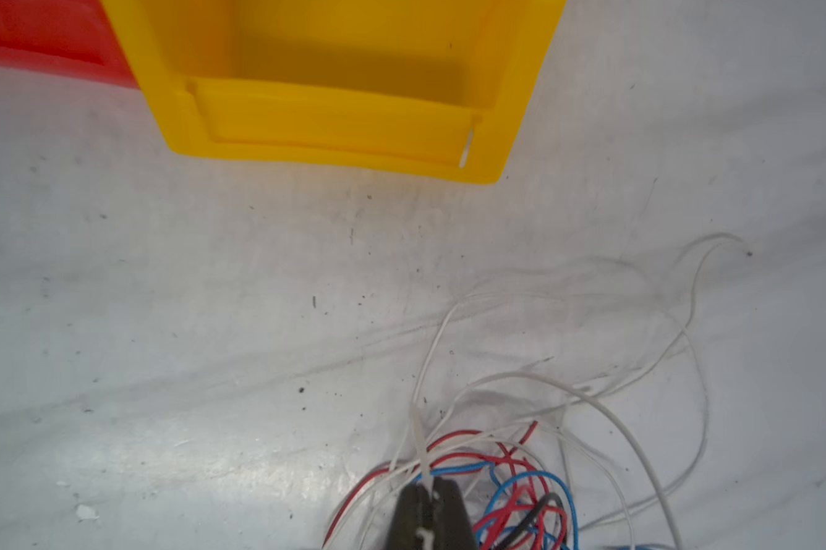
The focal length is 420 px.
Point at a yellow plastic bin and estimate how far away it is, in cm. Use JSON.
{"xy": [332, 29], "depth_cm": 17.6}
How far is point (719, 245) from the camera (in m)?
0.204
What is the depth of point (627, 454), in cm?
20.5
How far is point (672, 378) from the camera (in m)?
0.205
